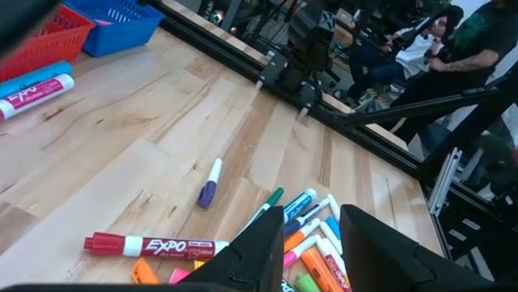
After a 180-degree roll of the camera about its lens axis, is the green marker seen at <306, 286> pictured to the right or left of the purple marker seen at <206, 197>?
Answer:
left
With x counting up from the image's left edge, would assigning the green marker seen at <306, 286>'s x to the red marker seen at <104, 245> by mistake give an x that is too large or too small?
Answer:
too large
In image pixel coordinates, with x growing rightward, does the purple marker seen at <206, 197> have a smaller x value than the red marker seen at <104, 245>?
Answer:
no
